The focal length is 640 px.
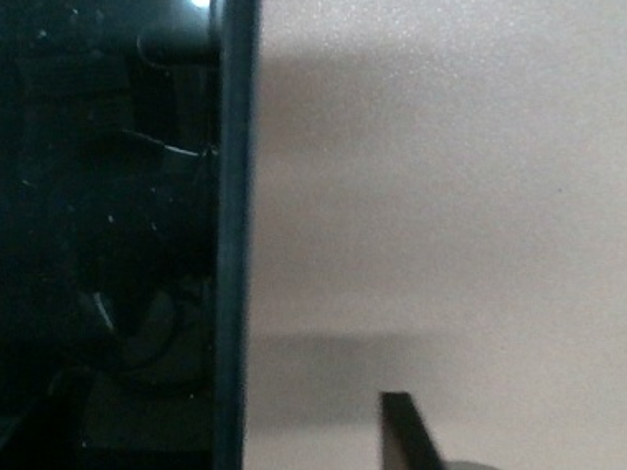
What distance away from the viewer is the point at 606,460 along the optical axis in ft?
0.642

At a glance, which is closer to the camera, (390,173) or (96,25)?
(96,25)

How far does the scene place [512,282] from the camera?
0.177 meters

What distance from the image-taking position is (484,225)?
0.172 metres

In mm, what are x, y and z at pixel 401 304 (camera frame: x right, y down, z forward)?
(24, 18, 177)

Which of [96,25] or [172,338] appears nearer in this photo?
[96,25]

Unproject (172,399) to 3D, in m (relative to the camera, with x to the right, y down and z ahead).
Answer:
(-0.039, 0.045, 0.176)

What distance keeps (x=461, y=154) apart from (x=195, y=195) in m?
0.069

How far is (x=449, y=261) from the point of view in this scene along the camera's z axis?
0.572 ft

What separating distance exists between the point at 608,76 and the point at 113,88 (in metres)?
0.123

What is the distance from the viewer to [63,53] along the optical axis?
0.476 feet

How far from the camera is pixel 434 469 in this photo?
12.3cm

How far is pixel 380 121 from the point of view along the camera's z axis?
0.162 m

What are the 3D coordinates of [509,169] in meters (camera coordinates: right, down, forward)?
(0.050, -0.017, 0.168)

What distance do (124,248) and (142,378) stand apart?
37 mm

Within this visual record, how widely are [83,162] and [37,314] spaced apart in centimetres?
4.4

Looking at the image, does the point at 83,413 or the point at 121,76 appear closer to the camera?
the point at 121,76

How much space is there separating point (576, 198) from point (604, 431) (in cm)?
7.0

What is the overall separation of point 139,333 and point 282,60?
81 mm

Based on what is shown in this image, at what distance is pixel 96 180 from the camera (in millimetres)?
156

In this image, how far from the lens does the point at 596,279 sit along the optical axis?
178 millimetres
